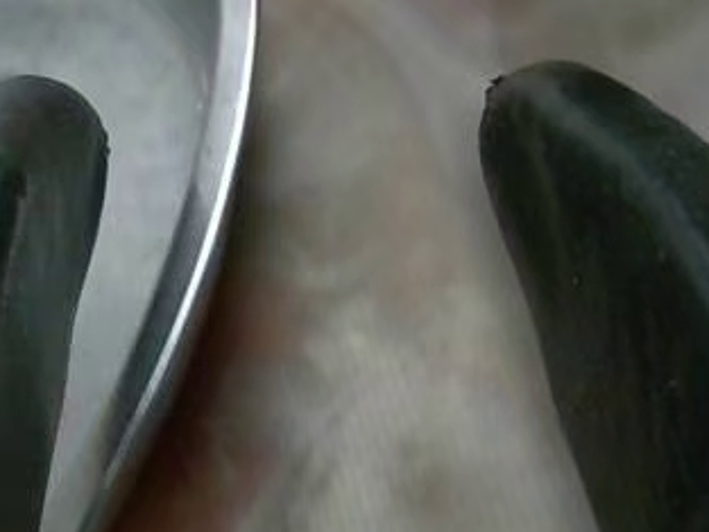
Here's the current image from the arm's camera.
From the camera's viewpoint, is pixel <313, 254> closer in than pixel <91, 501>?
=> No.
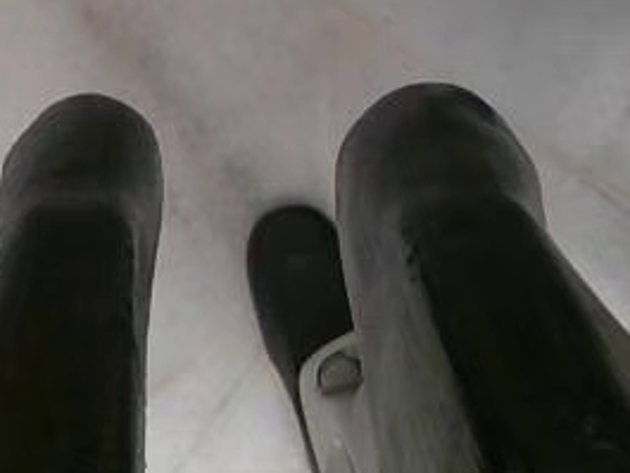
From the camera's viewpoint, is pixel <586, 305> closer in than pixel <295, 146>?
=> Yes.
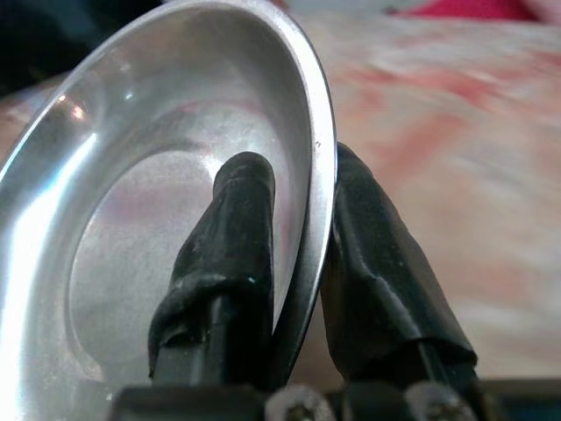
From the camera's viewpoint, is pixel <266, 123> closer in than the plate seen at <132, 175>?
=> Yes.
